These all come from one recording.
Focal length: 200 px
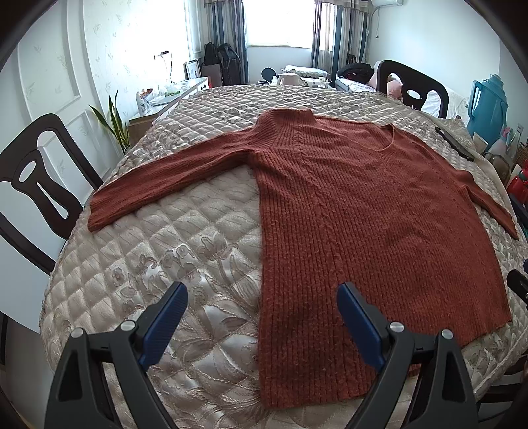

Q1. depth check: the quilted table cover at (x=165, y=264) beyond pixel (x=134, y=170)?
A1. No

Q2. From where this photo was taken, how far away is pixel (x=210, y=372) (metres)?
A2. 0.104 meters

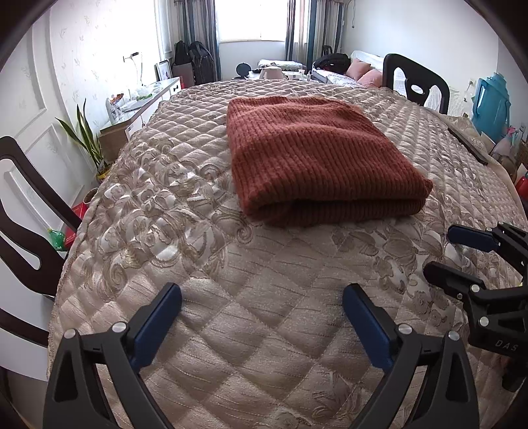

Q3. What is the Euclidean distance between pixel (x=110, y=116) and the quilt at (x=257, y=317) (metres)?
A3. 1.770 meters

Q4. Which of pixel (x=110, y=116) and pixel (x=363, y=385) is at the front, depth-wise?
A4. Pixel (x=363, y=385)

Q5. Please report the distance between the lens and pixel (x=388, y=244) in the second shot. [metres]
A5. 0.132 meters

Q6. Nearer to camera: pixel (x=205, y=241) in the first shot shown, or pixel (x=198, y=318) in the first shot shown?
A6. Pixel (x=198, y=318) in the first shot shown

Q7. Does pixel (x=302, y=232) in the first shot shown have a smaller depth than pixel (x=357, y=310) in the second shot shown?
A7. No

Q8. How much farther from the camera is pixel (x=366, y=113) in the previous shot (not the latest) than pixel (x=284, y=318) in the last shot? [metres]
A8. 0.289 meters

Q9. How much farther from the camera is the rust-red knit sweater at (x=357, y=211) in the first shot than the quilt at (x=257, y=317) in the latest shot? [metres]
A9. 0.073 meters

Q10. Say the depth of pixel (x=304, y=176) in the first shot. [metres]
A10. 0.209 meters

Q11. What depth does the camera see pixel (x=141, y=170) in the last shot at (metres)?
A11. 0.188 meters

